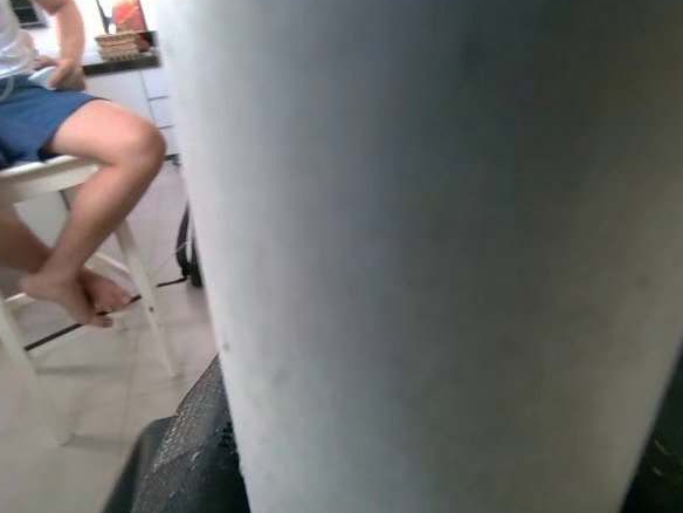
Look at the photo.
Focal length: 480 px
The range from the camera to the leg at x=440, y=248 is 1.8 in.
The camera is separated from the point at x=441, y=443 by 2.2 in.
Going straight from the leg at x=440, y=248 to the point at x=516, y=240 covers 0.3 in.
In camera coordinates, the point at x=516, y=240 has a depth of 1.8 in.
